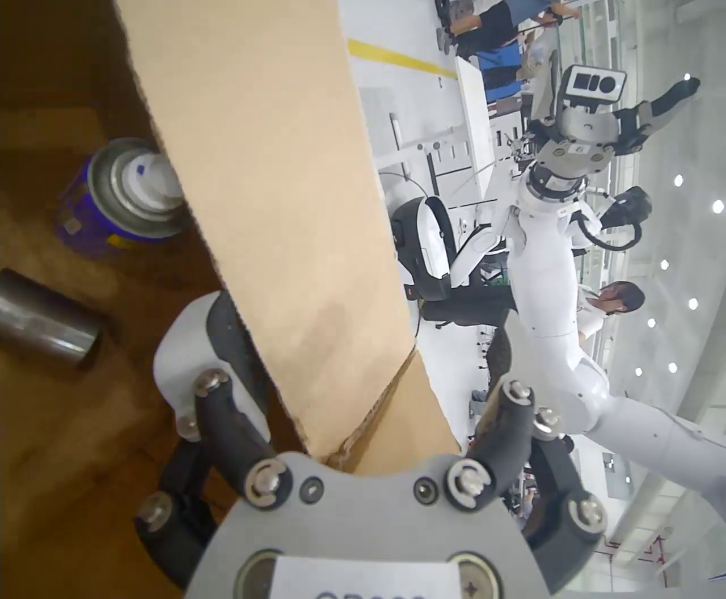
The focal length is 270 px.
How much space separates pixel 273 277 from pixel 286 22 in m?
0.11

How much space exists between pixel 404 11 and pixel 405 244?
2365 millimetres

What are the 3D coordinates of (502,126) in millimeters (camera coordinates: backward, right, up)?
(-2221, 1112, 1458)

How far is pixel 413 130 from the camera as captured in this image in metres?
2.33

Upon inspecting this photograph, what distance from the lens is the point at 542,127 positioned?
0.26 m

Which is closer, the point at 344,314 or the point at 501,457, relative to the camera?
the point at 501,457

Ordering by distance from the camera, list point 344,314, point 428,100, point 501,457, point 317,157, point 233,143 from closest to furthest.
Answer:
1. point 501,457
2. point 233,143
3. point 317,157
4. point 344,314
5. point 428,100

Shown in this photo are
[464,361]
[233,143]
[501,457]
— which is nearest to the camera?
[501,457]

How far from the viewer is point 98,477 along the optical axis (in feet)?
0.51

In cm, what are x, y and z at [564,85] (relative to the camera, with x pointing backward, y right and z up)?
(-29.8, 23.0, 25.5)

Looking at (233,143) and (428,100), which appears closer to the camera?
(233,143)

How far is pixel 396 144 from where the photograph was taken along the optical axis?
2.04 meters

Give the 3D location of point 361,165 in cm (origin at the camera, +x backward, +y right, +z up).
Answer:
(-15.6, -0.5, 7.7)

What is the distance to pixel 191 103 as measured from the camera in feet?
0.27

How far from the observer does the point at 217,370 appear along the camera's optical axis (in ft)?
0.26

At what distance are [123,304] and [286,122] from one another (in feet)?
0.53

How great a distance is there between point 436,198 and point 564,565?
6.524 ft

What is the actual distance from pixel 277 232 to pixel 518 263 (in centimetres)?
41.5

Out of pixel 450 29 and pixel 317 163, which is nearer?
pixel 317 163

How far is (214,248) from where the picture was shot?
3.54 inches

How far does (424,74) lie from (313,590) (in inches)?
140.71

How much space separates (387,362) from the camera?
0.604 feet

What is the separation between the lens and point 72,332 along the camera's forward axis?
0.423ft
